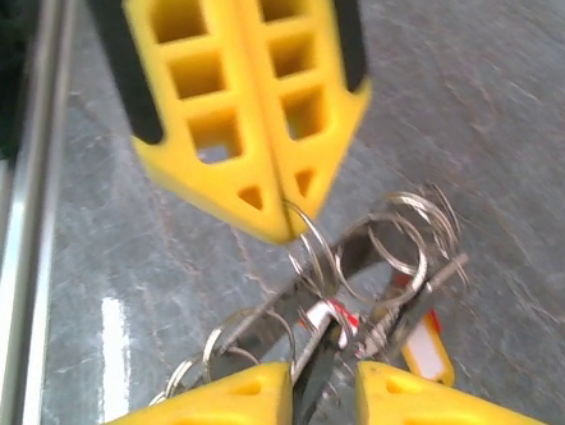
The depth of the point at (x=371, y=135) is thirty-five centimetres.
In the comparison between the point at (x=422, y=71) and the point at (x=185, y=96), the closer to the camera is the point at (x=185, y=96).
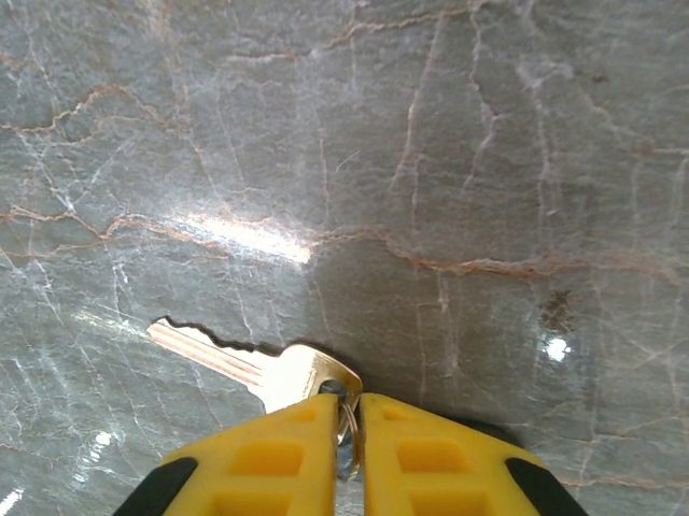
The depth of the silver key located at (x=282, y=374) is ten centimetres.
